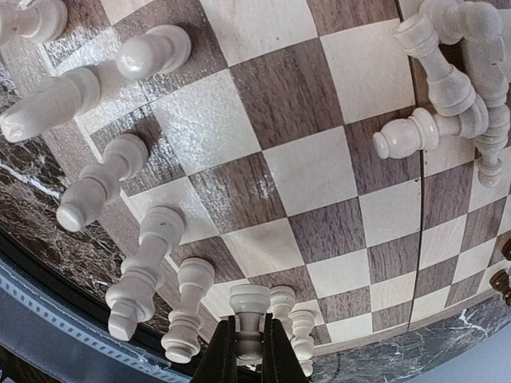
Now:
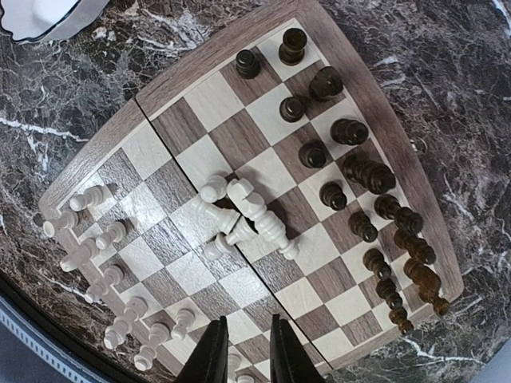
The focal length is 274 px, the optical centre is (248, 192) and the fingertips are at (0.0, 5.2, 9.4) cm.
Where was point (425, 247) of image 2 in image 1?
out of view
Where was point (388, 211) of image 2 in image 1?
out of view
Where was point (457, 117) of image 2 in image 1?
out of view
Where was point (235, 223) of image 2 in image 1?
[473, 100]
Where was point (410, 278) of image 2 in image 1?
out of view
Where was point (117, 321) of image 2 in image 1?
[134, 270]
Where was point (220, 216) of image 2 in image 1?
[457, 77]
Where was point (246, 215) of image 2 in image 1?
[487, 95]
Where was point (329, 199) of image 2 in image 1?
out of view
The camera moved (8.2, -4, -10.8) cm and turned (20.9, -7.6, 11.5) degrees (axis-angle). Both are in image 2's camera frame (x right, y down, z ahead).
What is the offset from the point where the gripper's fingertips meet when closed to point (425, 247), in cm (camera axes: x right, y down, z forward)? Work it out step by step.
In image 1: out of view, so can't triangulate
Depth by eye ≈ 14.6 cm
Right of the camera ≈ 11.2 cm
Down from the camera ≈ 3.5 cm
Offset = (right, down, depth) − fingertips = (11.2, 3.5, 14.6) − (0.0, 5.2, 9.4) = (11.2, -1.7, 5.2) cm
If I closed now, would that point be between the fingertips? no
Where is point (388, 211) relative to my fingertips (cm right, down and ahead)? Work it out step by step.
In image 1: out of view, so can't triangulate
Depth by eye ≈ 16.1 cm
Right of the camera ≈ 9.1 cm
Down from the camera ≈ 1.3 cm
Offset = (right, down, depth) − fingertips = (9.1, 1.3, 16.1) − (0.0, 5.2, 9.4) = (9.1, -3.9, 6.7) cm
If I closed now, would that point be between the fingertips? no
